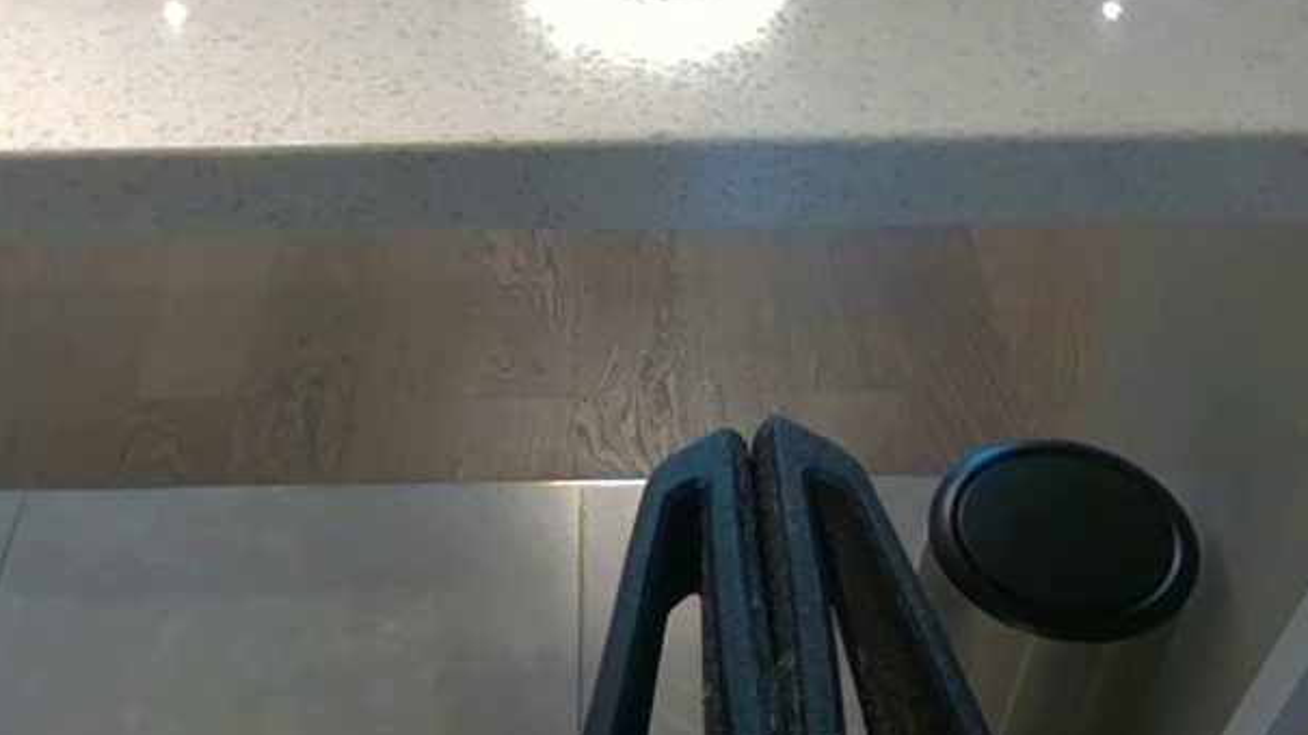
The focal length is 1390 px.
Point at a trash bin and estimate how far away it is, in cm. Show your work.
Position in the image: (1062, 558)
Edges: (1005, 445), (1136, 727)
Apparent span = √((1136 − 1005)² + (727 − 445)²) = 311 px
Real span ≈ 24.3 cm
Depth = focal length × real span ÷ apparent span = 1390 × 24.3 ÷ 311 = 108.6 cm
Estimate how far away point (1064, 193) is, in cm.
48.9
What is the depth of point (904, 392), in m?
1.525
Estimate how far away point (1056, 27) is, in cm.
51.7
